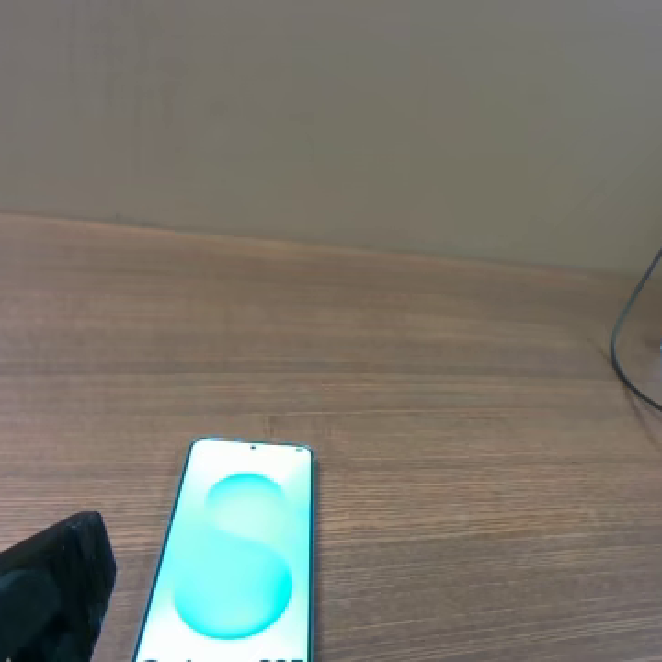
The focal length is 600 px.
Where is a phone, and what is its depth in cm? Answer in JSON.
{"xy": [228, 615], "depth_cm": 25.1}
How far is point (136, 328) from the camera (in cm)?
42.8
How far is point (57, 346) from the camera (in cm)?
39.0
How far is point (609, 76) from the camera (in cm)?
61.3
